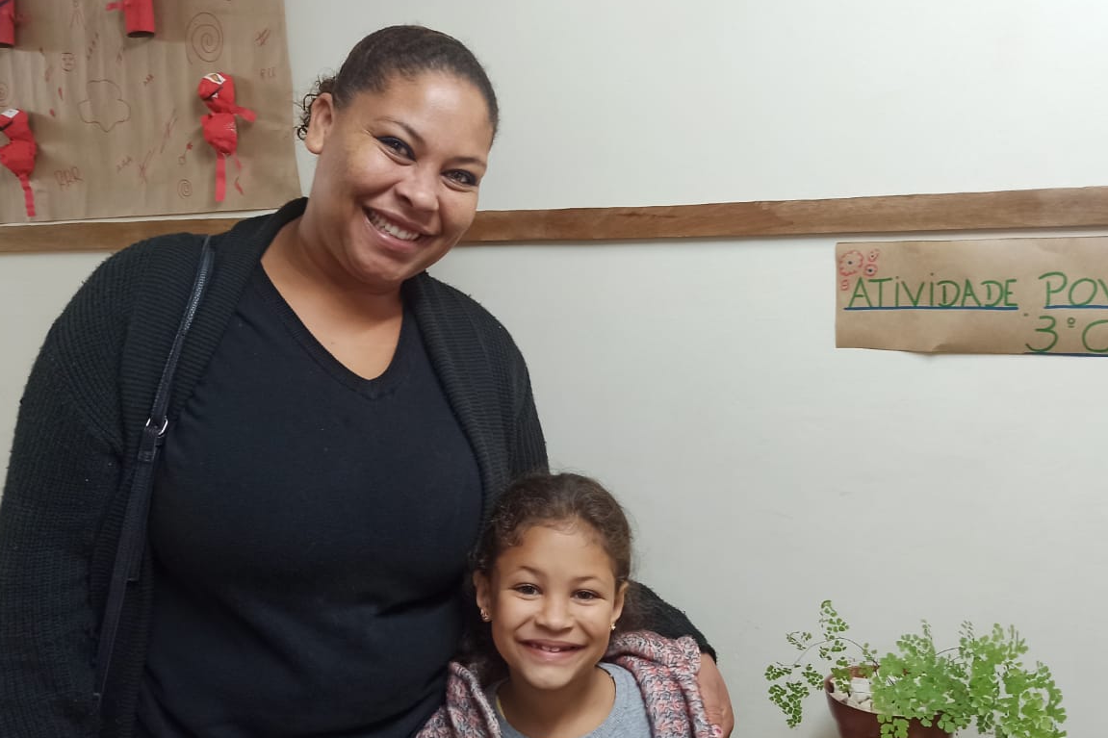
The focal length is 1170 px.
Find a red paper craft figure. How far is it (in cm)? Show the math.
Pixel: (220, 122)
Edge pixels: (219, 71), (223, 201)
Apparent span = sqrt((223 - 219)**2 + (201 - 71)**2) = 130 px
Real span ~ 15.3 cm
Distance = focal length * real span / apparent span = 1170 * 15.3 / 130 = 137.7 cm
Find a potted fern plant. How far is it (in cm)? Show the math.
Pixel: (923, 702)
Edge pixels: (766, 681), (1062, 721)
Apparent span = sqrt((1062 - 766)**2 + (721 - 681)**2) = 299 px
Real span ~ 27.3 cm
Distance = focal length * real span / apparent span = 1170 * 27.3 / 299 = 106.8 cm
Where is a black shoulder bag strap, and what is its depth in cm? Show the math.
Pixel: (142, 476)
Edge pixels: (96, 698), (207, 236)
Apparent span = sqrt((207 - 96)**2 + (698 - 236)**2) = 475 px
Real span ~ 38.9 cm
Distance = focal length * real span / apparent span = 1170 * 38.9 / 475 = 95.8 cm
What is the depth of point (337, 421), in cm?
100.0
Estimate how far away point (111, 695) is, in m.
0.978
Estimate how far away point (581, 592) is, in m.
1.045
